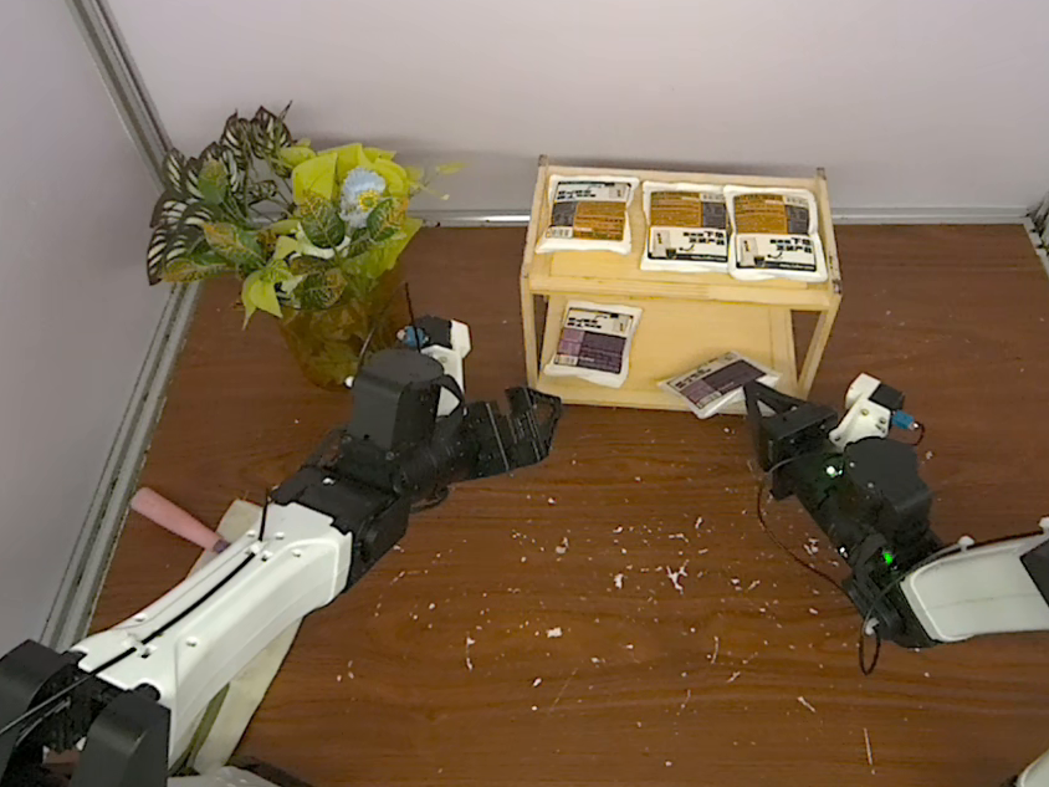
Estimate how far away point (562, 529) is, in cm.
95.4
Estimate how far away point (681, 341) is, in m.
1.08
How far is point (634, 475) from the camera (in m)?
0.99
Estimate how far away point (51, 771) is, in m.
0.47
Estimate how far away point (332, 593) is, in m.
0.60
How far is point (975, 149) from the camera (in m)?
1.17
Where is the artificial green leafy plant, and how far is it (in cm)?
(254, 205), 102.5 cm
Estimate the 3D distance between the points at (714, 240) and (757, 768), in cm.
49.0
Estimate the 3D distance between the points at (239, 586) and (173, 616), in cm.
4.2
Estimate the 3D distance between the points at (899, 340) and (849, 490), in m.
0.45
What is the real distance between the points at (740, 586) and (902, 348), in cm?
38.5
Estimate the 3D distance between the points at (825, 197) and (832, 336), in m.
0.15
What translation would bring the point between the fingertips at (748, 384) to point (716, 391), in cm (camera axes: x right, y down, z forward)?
-2.9, 0.8, 2.0
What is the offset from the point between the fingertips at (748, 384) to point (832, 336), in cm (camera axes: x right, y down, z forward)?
8.3, -4.9, -0.3
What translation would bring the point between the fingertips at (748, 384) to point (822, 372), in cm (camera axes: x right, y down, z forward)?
8.6, -0.9, 4.3
